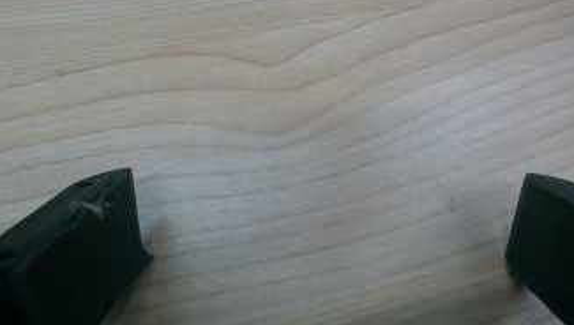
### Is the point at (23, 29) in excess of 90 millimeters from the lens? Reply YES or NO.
YES

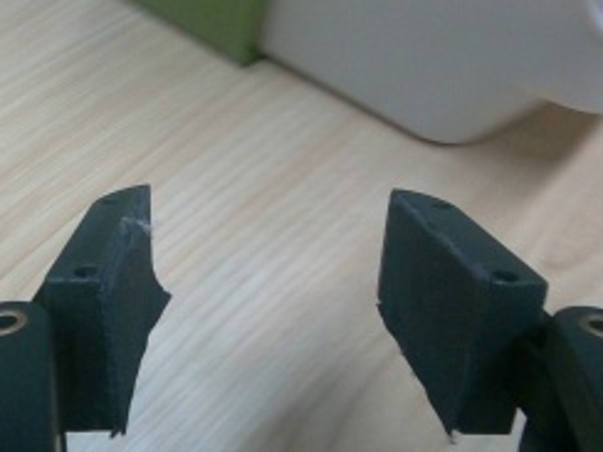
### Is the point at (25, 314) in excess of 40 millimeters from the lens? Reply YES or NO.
YES

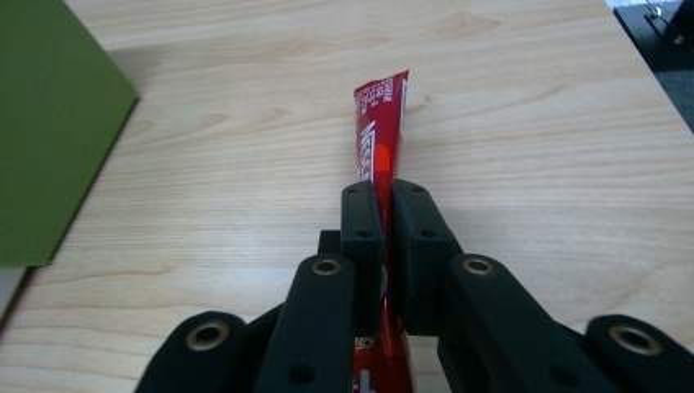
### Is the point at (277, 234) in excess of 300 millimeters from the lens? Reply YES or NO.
NO

